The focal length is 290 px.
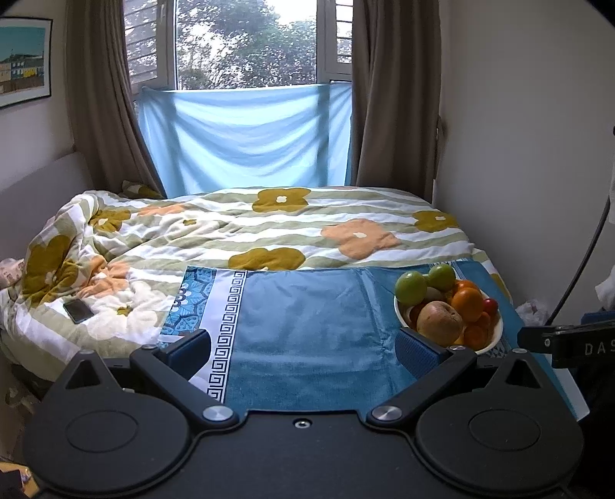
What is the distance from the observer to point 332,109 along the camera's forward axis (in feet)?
5.095

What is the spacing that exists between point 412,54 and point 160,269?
1661 mm

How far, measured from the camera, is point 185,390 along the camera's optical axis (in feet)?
0.230

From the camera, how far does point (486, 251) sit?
1157 mm

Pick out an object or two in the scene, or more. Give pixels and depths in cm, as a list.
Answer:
- bowl (487, 342): 38.4 cm
- phone (78, 311): 71.8 cm
- cloth (308, 307): 49.7 cm
- flowered quilt (269, 227): 116.4 cm

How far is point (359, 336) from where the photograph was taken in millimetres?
439

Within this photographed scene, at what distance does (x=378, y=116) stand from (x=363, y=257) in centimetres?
92.9

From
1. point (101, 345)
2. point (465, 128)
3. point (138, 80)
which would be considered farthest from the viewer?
point (138, 80)

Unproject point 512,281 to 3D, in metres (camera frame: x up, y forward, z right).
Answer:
(-0.065, 0.981, 0.891)

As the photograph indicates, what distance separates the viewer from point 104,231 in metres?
1.036

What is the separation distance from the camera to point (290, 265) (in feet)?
3.089

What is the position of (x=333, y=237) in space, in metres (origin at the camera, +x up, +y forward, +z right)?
(0.111, 1.085, 0.116)

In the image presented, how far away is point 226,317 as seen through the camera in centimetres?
47.5

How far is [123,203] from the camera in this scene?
1.316m

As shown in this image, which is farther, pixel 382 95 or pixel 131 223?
pixel 382 95

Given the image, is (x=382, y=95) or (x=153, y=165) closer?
(x=382, y=95)

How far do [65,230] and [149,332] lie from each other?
0.592 meters

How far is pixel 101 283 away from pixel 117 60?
1.298 meters
